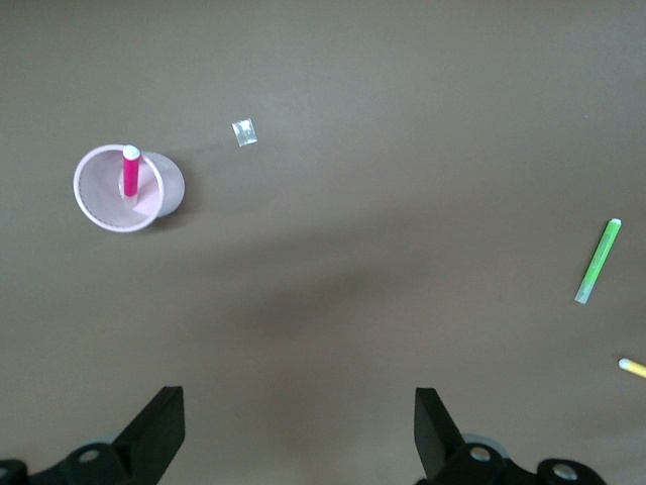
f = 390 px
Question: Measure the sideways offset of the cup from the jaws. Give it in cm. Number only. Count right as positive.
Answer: -24.6

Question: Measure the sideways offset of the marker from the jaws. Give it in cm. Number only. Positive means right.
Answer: -19.7

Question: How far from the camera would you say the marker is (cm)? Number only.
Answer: 40.9

